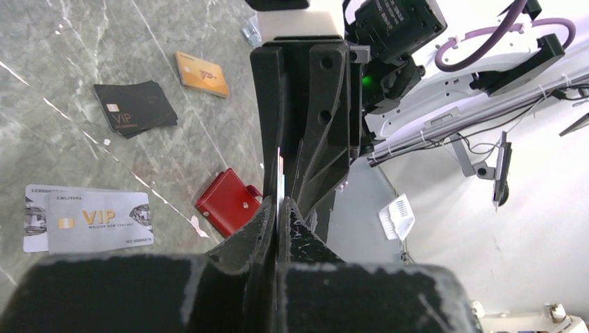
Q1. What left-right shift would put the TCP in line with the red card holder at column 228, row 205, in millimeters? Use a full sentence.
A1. The arm's lateral step to align the jaws with the red card holder at column 228, row 205 is 80 mm left.

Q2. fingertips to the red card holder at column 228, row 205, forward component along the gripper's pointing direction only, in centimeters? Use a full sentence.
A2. For the fingertips to be even with the red card holder at column 228, row 205, the arm must advance 12.6 cm.

